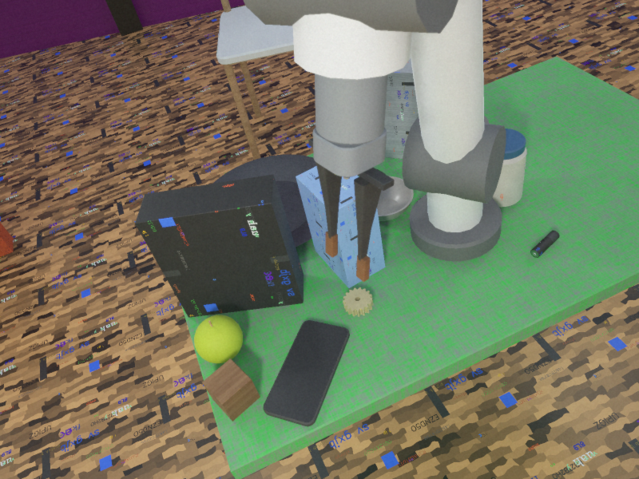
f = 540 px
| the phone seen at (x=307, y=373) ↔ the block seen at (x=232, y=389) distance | 4 in |
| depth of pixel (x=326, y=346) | 28 in |
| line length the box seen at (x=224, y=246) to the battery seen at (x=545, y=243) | 18 in |
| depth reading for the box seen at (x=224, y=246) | 28 in |
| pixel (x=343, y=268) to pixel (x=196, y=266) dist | 8 in |
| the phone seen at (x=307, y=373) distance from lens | 27 in |
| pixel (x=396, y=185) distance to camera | 35 in |
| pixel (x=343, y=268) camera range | 30 in |
